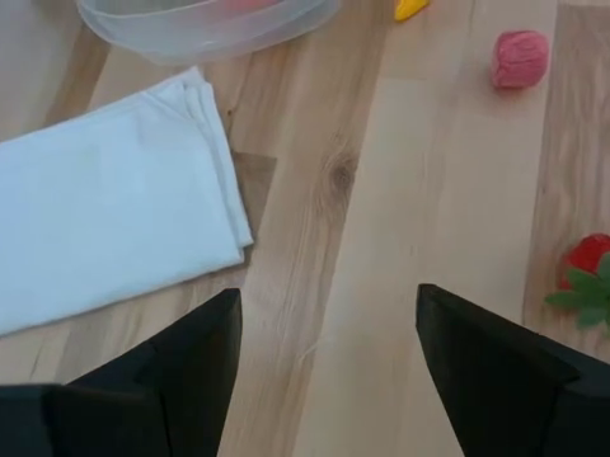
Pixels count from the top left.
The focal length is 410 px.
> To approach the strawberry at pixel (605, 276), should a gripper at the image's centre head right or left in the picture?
Right.
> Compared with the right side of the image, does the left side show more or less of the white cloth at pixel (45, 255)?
More.
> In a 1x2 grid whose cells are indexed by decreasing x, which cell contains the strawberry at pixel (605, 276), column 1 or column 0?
Column 0.
